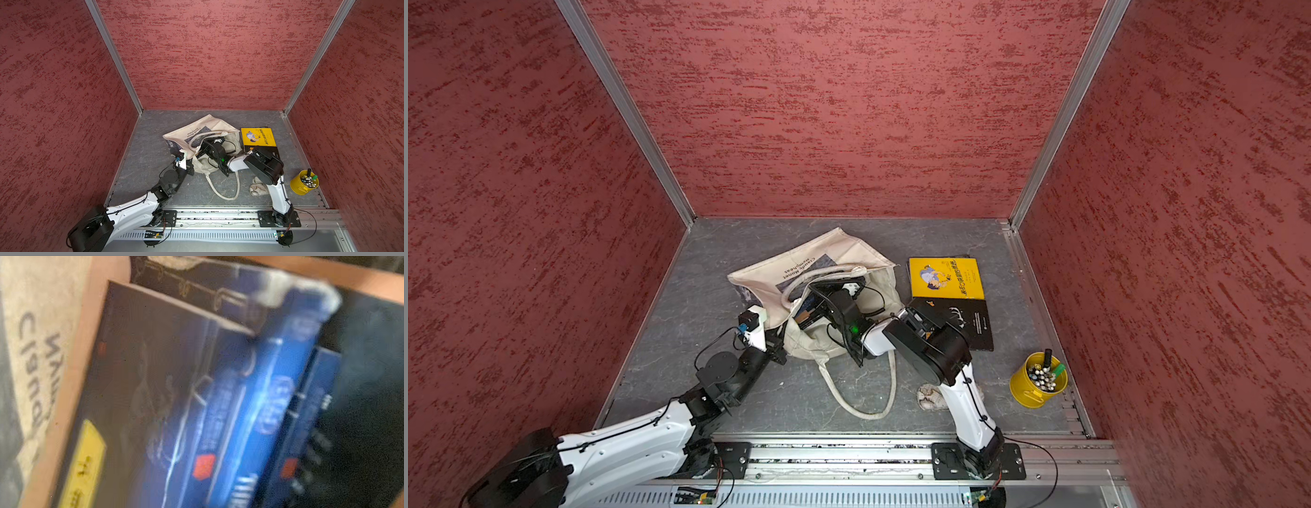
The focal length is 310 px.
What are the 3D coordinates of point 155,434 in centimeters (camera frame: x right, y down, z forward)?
(-1.7, 1.7, 10.6)

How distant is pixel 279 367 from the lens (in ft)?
0.288

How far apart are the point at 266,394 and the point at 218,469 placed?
0.086 feet

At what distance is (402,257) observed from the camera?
0.273ft

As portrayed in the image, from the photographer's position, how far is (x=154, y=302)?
0.107 meters

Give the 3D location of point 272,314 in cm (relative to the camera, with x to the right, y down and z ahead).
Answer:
(1.9, -1.7, 8.7)

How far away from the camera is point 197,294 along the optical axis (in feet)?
0.361

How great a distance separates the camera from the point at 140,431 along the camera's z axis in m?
0.112

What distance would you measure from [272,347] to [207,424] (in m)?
0.027

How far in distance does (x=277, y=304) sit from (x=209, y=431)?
3.9 centimetres

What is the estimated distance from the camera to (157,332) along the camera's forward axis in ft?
0.347

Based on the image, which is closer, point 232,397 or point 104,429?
point 232,397

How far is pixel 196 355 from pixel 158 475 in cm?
4.1

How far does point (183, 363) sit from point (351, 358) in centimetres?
4.9

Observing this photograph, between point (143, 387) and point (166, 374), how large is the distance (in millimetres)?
14

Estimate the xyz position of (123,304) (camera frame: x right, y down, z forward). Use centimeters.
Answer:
(-3.2, -2.9, 12.2)

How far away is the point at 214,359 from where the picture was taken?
8.7 centimetres

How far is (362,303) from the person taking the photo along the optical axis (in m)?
0.086

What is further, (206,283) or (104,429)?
(104,429)

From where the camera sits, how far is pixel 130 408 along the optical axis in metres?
0.118
